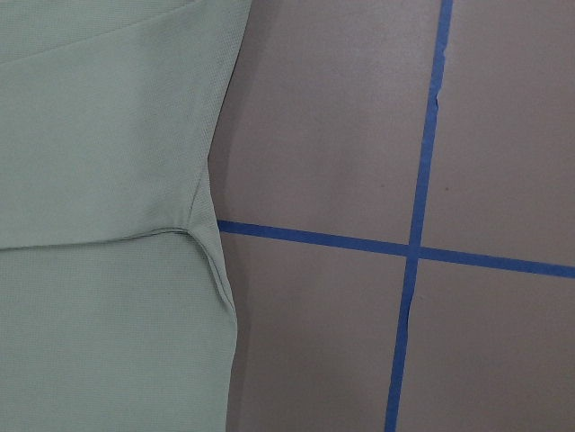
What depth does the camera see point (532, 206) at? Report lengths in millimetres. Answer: Around 354 mm
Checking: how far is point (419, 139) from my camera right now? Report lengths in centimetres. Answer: Around 35.7 cm
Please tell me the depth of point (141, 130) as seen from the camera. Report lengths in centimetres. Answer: Around 36.0 cm
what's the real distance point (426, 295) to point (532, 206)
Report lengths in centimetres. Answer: Around 11.8 cm
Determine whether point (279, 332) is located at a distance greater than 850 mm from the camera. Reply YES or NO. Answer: NO
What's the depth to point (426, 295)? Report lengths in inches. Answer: Around 13.9 in
